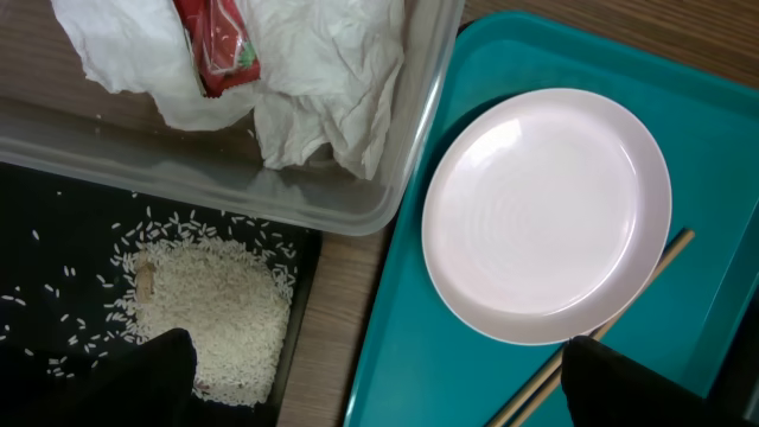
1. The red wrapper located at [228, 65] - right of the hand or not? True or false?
false
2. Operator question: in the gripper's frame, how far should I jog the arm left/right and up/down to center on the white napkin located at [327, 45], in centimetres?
left 3.1cm, then up 6.2cm
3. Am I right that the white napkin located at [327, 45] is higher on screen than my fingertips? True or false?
true
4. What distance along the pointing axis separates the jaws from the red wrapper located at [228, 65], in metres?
0.163m
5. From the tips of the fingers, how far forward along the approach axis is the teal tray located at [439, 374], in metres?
0.153m
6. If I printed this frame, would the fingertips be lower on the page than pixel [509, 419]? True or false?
false
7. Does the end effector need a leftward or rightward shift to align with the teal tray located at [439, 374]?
right
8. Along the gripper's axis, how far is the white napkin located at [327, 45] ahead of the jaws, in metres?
0.177m
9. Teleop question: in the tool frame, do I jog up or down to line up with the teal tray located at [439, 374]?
down
